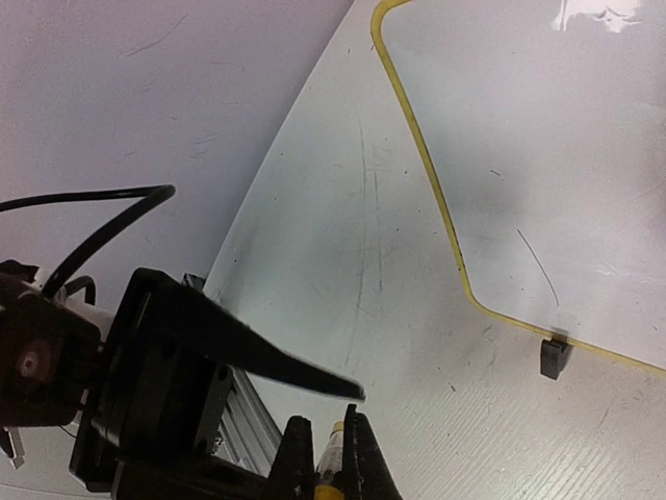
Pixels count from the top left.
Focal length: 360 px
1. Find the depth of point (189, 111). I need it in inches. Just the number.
21.8
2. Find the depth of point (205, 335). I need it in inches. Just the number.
4.9
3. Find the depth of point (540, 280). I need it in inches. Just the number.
7.1
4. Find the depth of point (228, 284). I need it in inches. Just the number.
23.6
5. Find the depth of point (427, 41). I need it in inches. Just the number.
5.1
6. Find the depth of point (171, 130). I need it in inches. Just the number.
21.7
